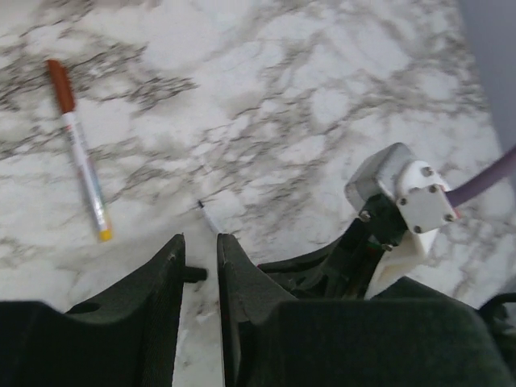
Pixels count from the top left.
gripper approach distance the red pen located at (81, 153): 112 millimeters
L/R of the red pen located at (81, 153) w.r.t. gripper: left
